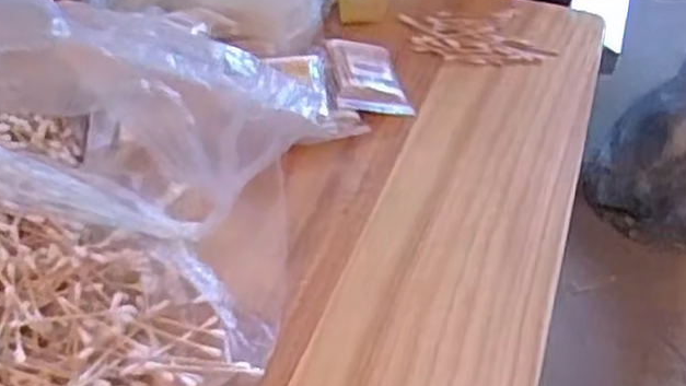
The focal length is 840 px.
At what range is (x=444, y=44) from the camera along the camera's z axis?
76.4cm

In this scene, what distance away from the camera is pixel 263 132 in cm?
50.5

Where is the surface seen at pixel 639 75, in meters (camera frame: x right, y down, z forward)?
(0.610, -0.240, 1.683)

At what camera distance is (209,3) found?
2.368ft

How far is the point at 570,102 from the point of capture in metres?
0.708

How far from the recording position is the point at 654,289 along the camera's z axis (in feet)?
3.932

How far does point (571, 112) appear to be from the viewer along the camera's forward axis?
70.0 cm

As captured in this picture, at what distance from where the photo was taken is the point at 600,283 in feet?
3.971

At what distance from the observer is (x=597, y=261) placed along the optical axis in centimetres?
123.2

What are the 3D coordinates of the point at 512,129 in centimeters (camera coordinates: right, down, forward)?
(14.1, -5.3, 68.9)

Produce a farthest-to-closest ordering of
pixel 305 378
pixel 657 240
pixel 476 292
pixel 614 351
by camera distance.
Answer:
pixel 657 240, pixel 614 351, pixel 476 292, pixel 305 378

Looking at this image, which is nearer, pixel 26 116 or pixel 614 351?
pixel 26 116

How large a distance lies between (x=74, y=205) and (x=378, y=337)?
21.0 centimetres

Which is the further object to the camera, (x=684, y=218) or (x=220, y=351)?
(x=684, y=218)

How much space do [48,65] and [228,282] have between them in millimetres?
198

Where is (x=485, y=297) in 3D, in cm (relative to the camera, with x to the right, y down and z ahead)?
(9.8, 7.2, 57.7)

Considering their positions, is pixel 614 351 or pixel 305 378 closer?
pixel 305 378

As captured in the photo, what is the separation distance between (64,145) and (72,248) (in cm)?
10.8

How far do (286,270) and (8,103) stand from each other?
234mm

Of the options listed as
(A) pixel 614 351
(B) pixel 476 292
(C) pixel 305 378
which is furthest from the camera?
(A) pixel 614 351

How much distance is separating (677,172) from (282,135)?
88.9 cm

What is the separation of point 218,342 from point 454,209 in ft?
0.663

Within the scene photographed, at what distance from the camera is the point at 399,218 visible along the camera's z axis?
62.1cm
